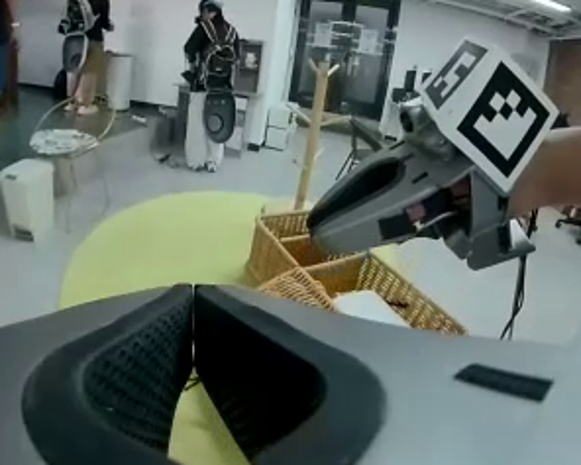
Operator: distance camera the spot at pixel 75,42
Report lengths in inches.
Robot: about 79.0 in
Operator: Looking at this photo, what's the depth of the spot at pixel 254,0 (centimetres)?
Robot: about 257.2 cm
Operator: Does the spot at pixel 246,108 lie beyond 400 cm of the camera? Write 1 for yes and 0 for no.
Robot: 0
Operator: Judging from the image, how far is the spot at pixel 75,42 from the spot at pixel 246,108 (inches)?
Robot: about 78.9 in
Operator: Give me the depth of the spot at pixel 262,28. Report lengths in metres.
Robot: about 2.734 m
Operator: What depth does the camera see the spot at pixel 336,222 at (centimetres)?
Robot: about 24.6 cm
